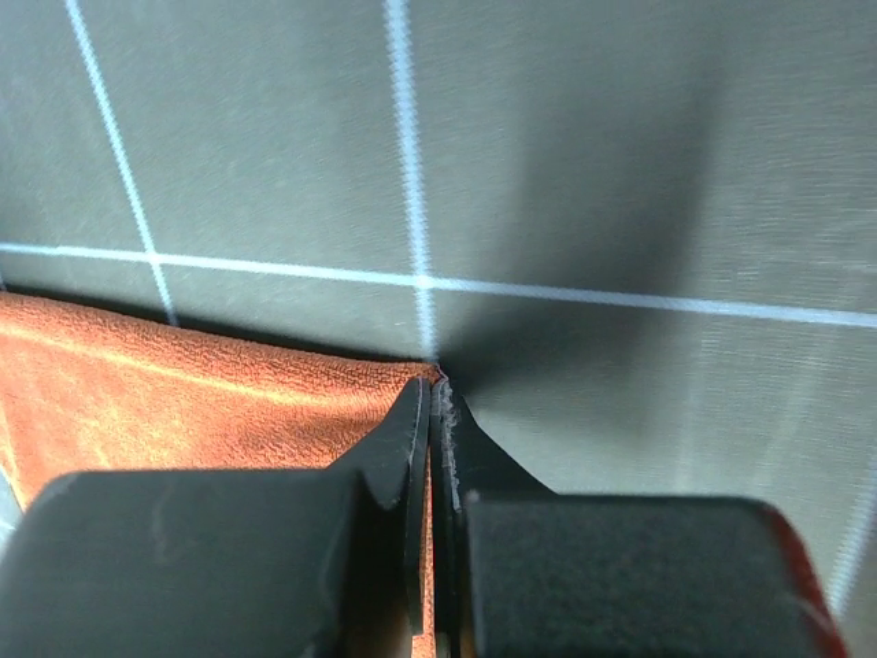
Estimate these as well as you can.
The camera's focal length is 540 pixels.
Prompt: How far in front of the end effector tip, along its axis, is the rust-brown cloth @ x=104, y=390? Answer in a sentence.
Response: The fingertips would come level with the rust-brown cloth @ x=104, y=390 after a forward move of 4.1 centimeters.

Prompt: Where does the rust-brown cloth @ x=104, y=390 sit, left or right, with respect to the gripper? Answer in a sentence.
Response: With respect to the fingers, the rust-brown cloth @ x=104, y=390 is located on the left.

